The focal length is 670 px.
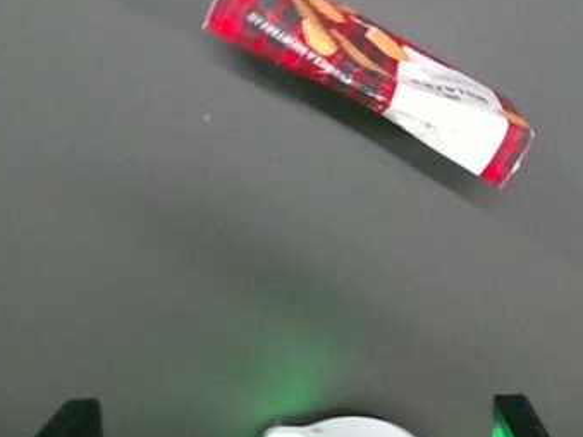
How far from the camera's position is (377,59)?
0.439 m

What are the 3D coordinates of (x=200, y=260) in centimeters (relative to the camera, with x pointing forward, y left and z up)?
(56.9, 7.5, -3.5)

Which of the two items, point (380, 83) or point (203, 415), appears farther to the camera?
point (203, 415)

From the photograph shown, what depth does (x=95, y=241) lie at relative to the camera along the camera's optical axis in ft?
1.882

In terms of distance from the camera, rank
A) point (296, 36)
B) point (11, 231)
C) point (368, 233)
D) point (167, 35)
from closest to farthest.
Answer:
point (296, 36) < point (167, 35) < point (368, 233) < point (11, 231)

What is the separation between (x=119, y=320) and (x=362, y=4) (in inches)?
13.35

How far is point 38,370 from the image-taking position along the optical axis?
0.626 meters

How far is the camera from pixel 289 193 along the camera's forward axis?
0.538m

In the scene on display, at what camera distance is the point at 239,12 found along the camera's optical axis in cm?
39.1

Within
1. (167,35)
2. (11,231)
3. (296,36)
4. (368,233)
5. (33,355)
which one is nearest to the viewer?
(296,36)

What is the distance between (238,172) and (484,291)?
22.6cm

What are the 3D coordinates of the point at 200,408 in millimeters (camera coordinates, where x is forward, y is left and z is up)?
(623, 82, -173)

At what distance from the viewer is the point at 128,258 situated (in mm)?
576

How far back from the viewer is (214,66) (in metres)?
0.509

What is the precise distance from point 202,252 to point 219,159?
0.083 meters

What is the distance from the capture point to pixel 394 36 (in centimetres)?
47.8

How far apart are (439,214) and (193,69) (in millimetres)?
224

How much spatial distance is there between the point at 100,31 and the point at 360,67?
220 millimetres

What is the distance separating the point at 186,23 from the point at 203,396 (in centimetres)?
32.9

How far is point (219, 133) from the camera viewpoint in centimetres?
52.7

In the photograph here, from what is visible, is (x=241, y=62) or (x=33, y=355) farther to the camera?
(x=33, y=355)

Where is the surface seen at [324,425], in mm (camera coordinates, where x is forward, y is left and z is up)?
(605, -30, -185)

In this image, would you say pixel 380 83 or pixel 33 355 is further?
pixel 33 355
